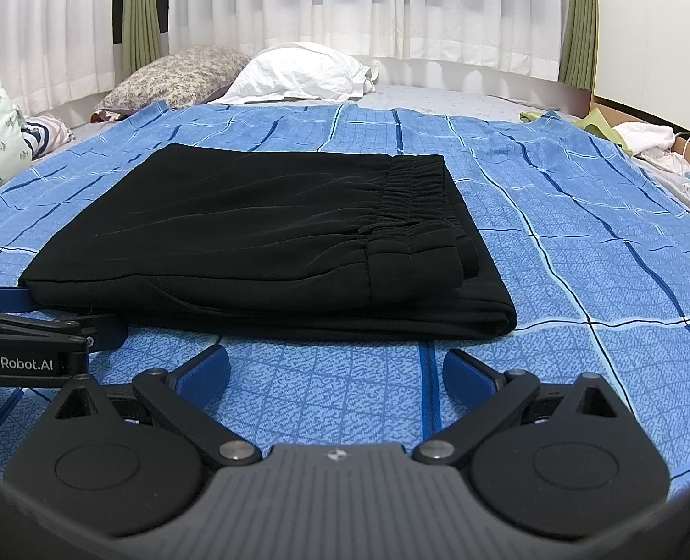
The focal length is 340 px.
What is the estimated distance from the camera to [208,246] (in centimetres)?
19.6

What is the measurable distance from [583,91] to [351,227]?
1.662 meters

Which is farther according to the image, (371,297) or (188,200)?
(188,200)

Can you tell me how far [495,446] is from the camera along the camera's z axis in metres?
0.055

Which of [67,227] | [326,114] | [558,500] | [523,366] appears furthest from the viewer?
[326,114]

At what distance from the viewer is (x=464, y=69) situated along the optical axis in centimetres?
131.3

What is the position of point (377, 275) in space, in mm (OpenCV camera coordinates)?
(15, -2, 158)

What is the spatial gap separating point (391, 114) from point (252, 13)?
129.5cm

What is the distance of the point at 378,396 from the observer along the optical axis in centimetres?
14.0

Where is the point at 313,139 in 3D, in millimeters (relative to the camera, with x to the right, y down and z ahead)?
(-45, -202, 463)

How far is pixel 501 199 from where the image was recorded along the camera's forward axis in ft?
0.987

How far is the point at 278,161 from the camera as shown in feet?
0.984

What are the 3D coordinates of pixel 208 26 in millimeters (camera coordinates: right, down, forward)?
(-678, -1256, 1266)

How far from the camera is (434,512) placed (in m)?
0.042

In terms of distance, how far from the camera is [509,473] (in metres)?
0.047

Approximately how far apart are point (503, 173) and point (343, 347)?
331 mm

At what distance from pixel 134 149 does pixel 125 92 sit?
2.276 ft

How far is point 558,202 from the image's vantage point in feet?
1.012

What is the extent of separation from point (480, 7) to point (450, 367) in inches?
64.90

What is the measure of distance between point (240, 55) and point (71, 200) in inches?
48.79

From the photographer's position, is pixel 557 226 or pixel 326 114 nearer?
pixel 557 226

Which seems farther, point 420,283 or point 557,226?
point 557,226

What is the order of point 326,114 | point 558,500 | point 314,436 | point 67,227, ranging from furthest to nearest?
1. point 326,114
2. point 67,227
3. point 314,436
4. point 558,500
